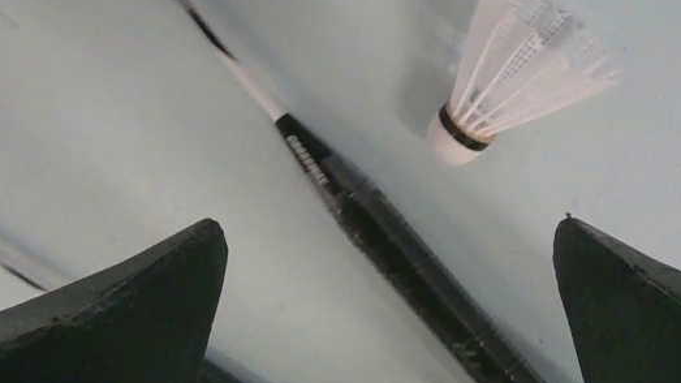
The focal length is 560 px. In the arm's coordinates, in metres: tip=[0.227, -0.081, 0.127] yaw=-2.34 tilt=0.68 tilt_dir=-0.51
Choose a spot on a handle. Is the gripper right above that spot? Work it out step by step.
Handle: pixel (445, 318)
Going straight down, the gripper lands at: (435, 152)
Error right in the image ≈ 0.005 m
Error up in the image ≈ -0.080 m
Image right, in the arm's axes = (cos(yaw), sin(yaw)) = (cos(-2.34), sin(-2.34)) = (-0.696, -0.718)
Image up, in the arm's axes = (-sin(yaw), cos(yaw)) = (0.718, -0.696)
Move = error right * image right + error up * image up = 0.005 * (-0.696, -0.718) + (-0.080) * (0.718, -0.696) = (-0.061, 0.052) m
Goal = tip + move = (0.227, -0.081) + (-0.061, 0.052) = (0.166, -0.029) m
Distance to move = sqrt((-0.061)^2 + 0.052^2) = 0.080 m
Lined up (within 0.02 m)? 0.080 >= 0.02, so no
